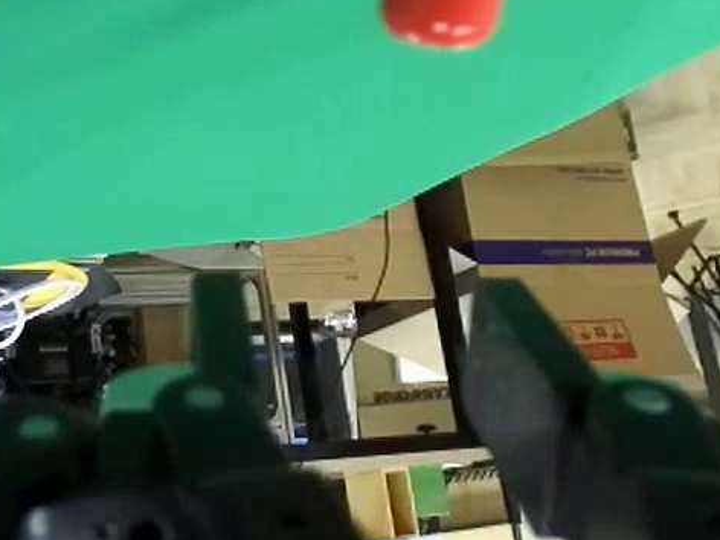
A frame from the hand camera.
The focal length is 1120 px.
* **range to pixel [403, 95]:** 1.6 ft.
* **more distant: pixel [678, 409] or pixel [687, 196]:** Pixel [687, 196].
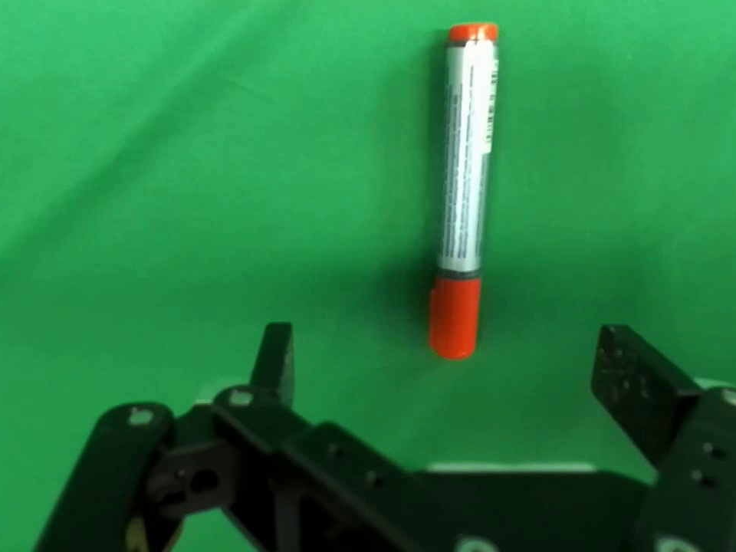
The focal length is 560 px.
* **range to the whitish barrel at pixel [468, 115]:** 0.7 ft.
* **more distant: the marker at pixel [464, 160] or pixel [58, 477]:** Pixel [58, 477].
